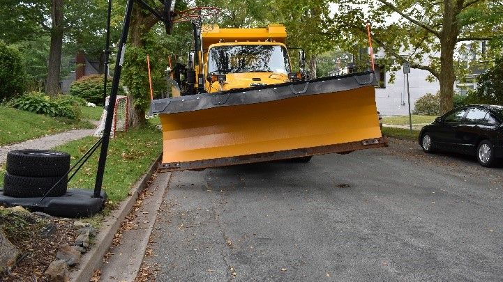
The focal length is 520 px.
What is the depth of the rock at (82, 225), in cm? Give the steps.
Edge pixels: (72, 225), (90, 225)
Actual span ≈ 18.3 cm
Span in pixels = 90 − 72 = 18 px
Depth = focal length × actual span / span in pixels = 520 × 18.3 / 18 = 528.7 cm
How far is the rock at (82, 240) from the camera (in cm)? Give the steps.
Edge pixels: (86, 230), (86, 248)
Actual span ≈ 16.6 cm
Span in pixels = 248 − 230 = 18 px
Depth = focal length × actual span / span in pixels = 520 × 16.6 / 18 = 479.6 cm
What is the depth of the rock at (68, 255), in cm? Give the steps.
Edge pixels: (58, 248), (80, 261)
Actual span ≈ 21.5 cm
Span in pixels = √((80 − 58)² + (261 − 248)²) = 26 px
Depth = focal length × actual span / span in pixels = 520 × 21.5 / 26 = 430.0 cm
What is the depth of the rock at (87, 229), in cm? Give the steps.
Edge pixels: (76, 230), (96, 231)
Actual span ≈ 20.3 cm
Span in pixels = √((96 − 76)² + (231 − 230)²) = 20 px
Depth = focal length × actual span / span in pixels = 520 × 20.3 / 20 = 527.8 cm
